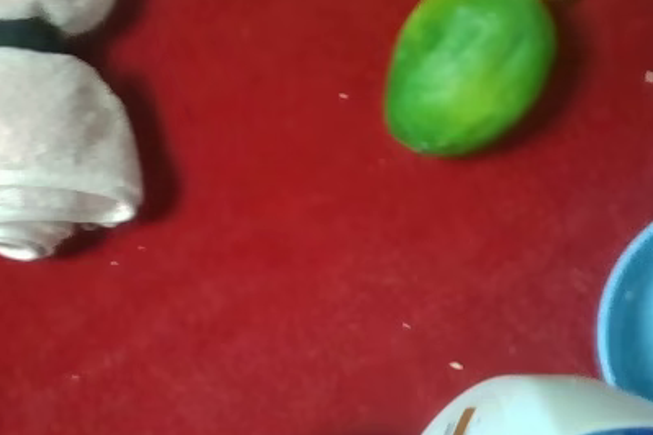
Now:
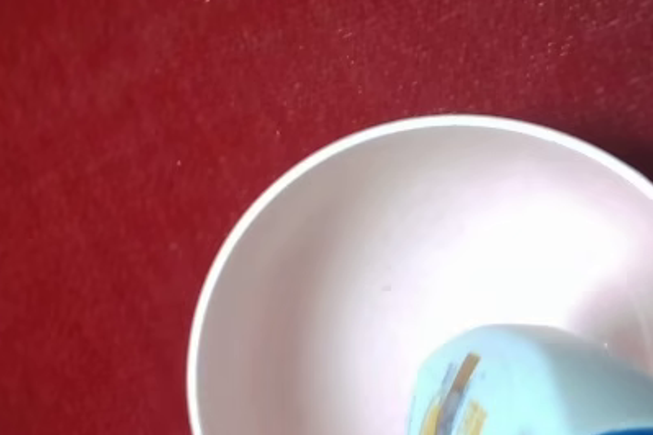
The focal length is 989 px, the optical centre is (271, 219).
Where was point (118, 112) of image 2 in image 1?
out of view
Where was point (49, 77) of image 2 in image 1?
out of view
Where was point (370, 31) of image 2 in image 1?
[196, 385]
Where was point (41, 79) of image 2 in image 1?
out of view
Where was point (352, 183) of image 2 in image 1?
out of view
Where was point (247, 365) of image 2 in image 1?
out of view
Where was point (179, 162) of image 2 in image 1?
out of view
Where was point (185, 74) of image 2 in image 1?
out of view
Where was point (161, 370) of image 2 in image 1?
out of view
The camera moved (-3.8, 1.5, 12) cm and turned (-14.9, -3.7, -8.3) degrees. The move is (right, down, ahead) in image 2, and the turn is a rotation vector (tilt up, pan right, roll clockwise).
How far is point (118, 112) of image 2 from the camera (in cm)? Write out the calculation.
In image 1: out of view, so can't triangulate
Estimated depth ≈ 33.9 cm
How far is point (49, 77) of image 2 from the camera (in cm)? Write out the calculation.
In image 1: out of view, so can't triangulate
Estimated depth ≈ 34.4 cm
